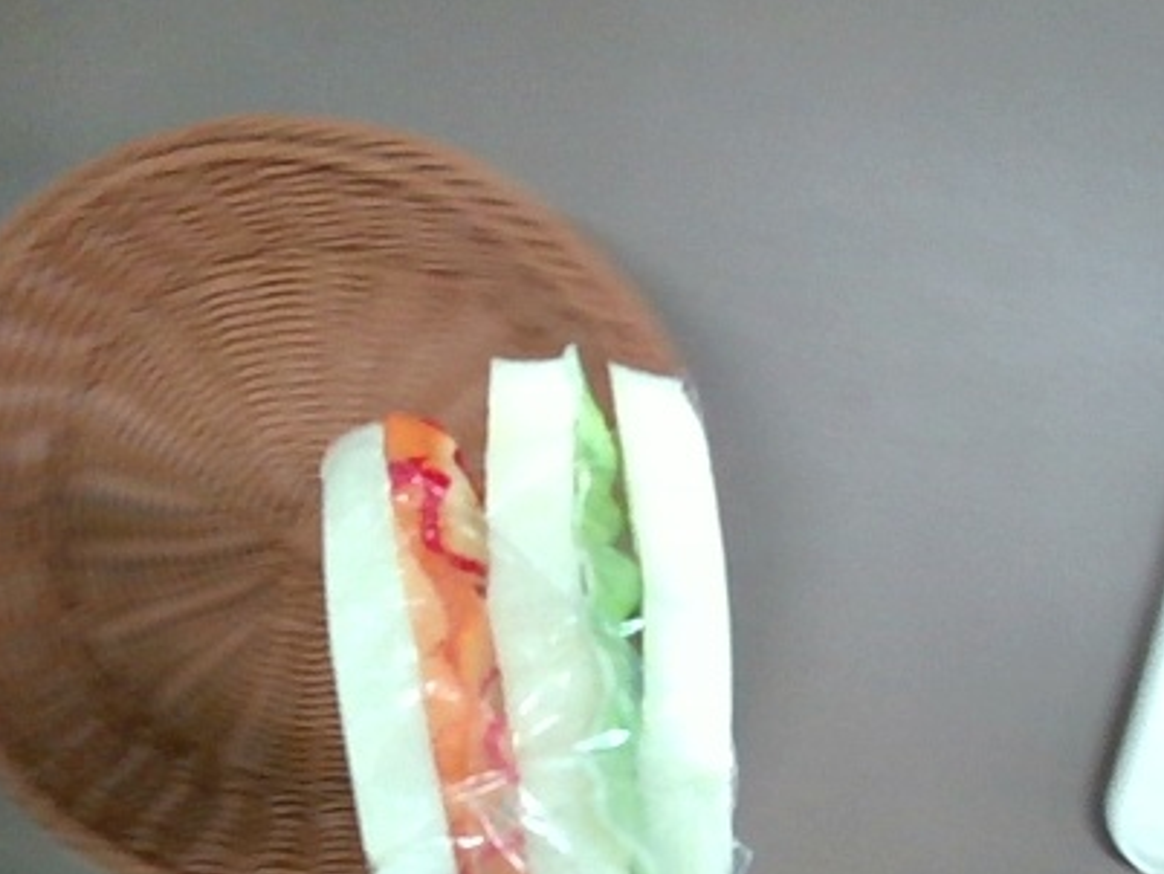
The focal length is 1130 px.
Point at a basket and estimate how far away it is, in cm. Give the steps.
Location: (125, 389)
Edge pixels: (40, 817), (412, 136)
Size in the image = sqrt((412 - 40)^2 + (817 - 136)^2) = 776 px
Real size ≈ 28.3 cm
Distance = focal length * real size / size in the image = 1130 * 28.3 / 776 = 41.2 cm
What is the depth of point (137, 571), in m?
0.44
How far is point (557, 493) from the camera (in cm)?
15.8
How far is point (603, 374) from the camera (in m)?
0.41
